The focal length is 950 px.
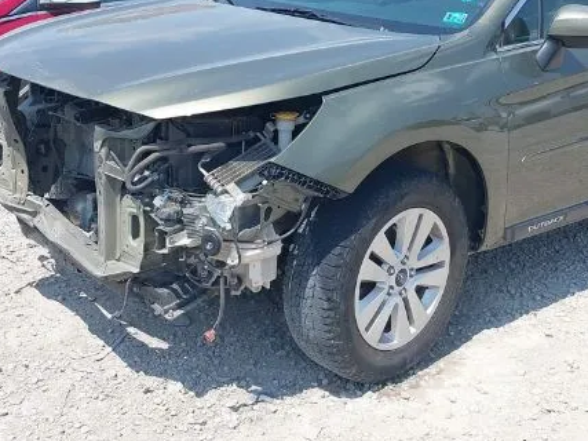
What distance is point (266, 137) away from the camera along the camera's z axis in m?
3.39

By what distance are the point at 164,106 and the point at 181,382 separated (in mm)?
1188

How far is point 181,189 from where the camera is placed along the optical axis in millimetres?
3390

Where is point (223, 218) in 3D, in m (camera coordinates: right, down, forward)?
(-0.23, -0.01, 3.20)

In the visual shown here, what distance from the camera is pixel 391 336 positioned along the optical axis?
3719mm

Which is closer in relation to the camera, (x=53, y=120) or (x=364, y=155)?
(x=364, y=155)

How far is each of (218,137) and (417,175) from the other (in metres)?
0.78

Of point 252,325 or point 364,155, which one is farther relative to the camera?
point 252,325

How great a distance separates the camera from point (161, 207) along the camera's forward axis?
10.9ft

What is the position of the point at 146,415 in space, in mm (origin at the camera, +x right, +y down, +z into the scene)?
(-536, 709, 3575)

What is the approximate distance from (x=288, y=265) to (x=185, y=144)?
1.91 feet

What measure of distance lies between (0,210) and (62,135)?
160 cm

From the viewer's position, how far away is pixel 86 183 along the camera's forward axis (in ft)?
13.0

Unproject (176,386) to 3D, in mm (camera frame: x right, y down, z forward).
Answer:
(-449, 637, 3759)

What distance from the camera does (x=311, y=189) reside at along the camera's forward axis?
3291mm

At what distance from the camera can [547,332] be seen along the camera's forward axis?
14.0ft

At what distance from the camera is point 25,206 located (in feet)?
13.2

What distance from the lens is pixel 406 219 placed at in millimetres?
3588

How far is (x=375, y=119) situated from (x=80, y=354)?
1588mm

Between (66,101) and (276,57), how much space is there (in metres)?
0.94
